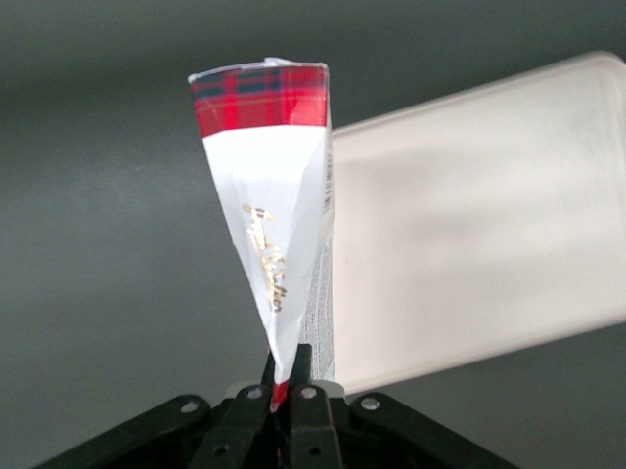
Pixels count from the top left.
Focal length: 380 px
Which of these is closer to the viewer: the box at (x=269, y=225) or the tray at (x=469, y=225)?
The box

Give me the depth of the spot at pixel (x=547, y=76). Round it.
37 centimetres

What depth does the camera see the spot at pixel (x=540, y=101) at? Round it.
37 centimetres

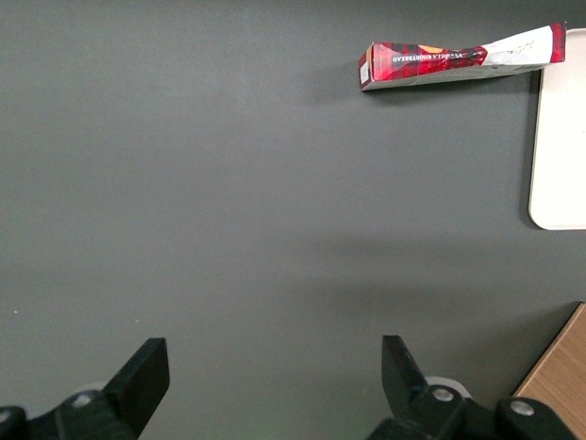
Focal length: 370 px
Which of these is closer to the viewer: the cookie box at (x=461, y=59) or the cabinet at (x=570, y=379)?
The cookie box

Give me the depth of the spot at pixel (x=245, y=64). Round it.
51 centimetres

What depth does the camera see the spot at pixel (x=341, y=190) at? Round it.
53 centimetres

